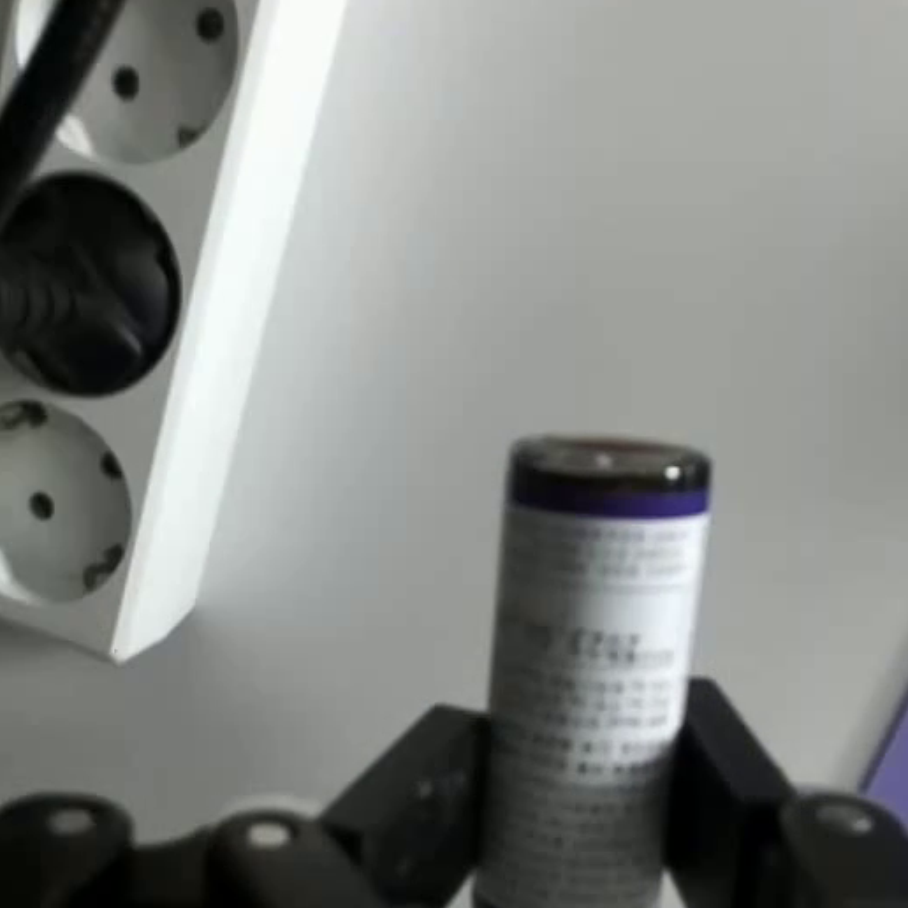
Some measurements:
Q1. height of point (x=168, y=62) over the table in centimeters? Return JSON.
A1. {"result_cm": 3}

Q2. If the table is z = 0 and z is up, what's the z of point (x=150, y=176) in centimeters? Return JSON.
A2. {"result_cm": 4}

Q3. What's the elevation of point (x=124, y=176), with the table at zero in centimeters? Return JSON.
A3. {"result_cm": 4}

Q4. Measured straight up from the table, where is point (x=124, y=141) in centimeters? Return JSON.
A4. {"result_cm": 4}

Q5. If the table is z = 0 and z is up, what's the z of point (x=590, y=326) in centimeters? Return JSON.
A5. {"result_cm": 0}

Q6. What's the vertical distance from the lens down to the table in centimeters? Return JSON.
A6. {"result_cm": 26}

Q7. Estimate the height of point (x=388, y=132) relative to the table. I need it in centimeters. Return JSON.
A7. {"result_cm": 0}

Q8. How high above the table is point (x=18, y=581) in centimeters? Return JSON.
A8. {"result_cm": 3}

